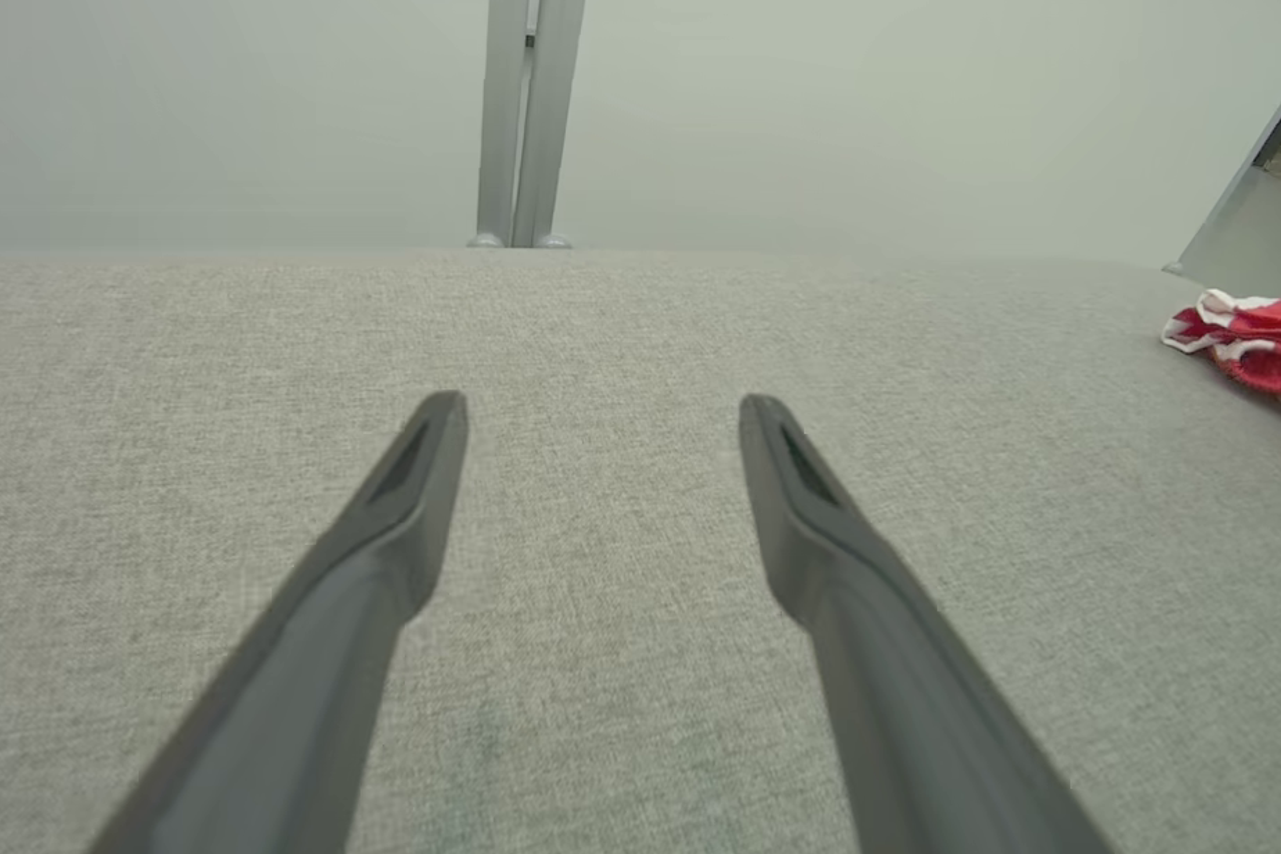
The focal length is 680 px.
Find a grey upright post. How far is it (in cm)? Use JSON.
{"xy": [545, 72], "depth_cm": 58.5}
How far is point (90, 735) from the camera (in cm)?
13.0
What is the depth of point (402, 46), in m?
0.542
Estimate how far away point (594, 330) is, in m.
0.284
